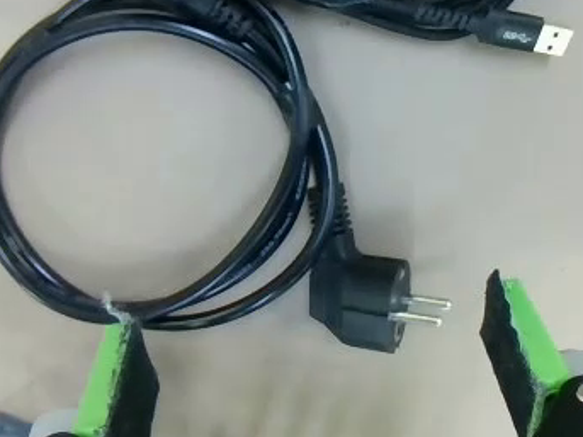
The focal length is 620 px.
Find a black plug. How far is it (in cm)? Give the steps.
Location: (359, 295)
Endpoints: (318, 320), (387, 256)
Apparent span = √((387 − 318)² + (320 − 256)²) = 94 px
Real span ≈ 3.6 cm
Depth = focal length × real span ÷ apparent span = 620 × 3.6 ÷ 94 = 23.7 cm
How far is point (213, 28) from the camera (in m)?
0.215
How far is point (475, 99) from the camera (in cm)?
23.3
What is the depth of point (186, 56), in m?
0.234
